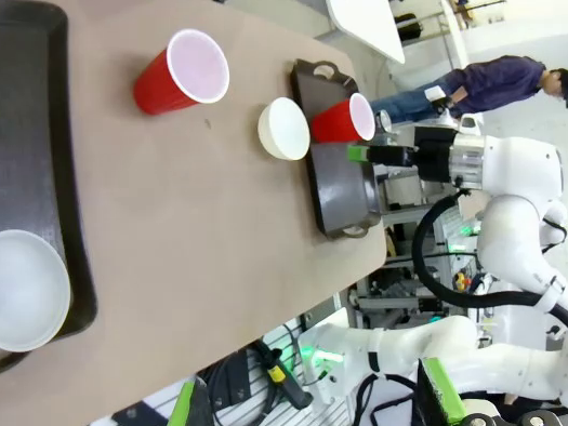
How far is point (299, 3) from where the picture was taken (meters)? Format: JSON
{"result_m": 2.43}

Which of point (384, 353) or point (149, 382) is the shorter distance from the camera? Format: JSON
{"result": "point (149, 382)"}

At what distance from the camera does point (277, 383) appear (meters)? Format: JSON
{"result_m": 0.82}

